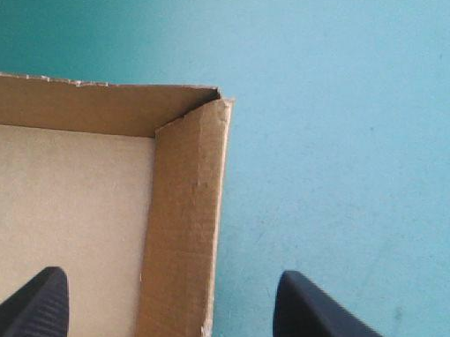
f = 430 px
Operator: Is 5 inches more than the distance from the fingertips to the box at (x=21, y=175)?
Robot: Nope
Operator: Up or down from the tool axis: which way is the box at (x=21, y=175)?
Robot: Down
